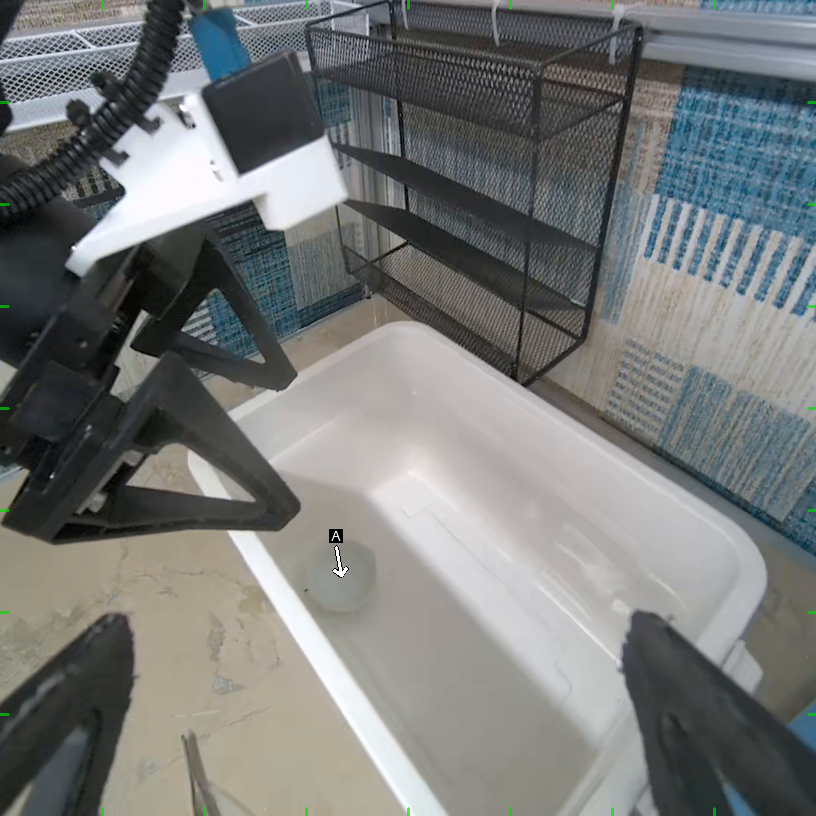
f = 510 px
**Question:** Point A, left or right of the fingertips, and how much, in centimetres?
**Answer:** left 3.2

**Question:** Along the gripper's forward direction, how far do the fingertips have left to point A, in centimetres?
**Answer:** 27.9

